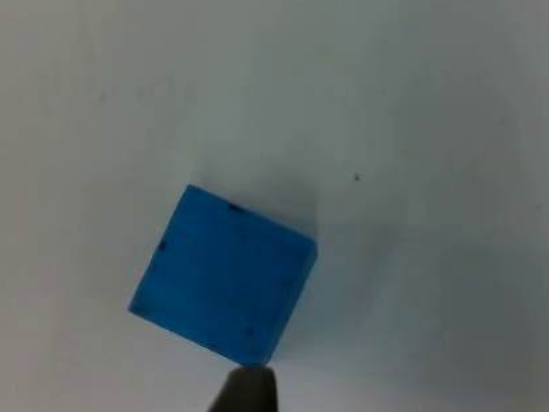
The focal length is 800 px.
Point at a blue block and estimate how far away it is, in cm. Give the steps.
Pixel: (224, 280)
Edge pixels: (158, 246), (292, 309)
Apparent span = √((292 − 158)² + (309 − 246)²) = 148 px
Physical span ≈ 5.2 cm
Distance from the camera = focal length × physical span ÷ apparent span = 800 × 5.2 ÷ 148 = 28.1 cm
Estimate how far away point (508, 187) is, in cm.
32.9
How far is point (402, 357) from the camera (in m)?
0.32
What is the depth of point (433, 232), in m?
0.33
